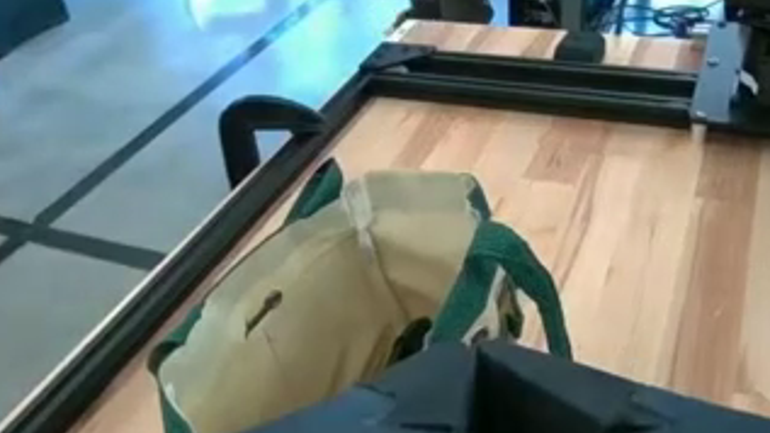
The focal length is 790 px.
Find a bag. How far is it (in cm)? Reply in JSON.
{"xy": [387, 273], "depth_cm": 41.5}
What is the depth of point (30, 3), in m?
3.24
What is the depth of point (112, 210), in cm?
218.3
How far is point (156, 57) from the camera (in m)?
3.02
